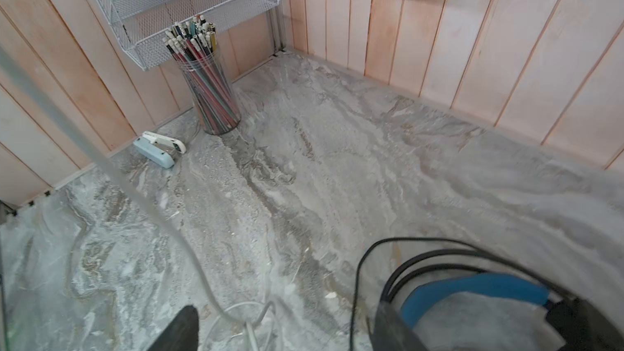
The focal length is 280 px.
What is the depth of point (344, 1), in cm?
59.4
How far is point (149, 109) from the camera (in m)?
0.670
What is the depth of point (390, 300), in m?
0.310
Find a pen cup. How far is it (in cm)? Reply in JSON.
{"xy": [209, 84], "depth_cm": 49.3}
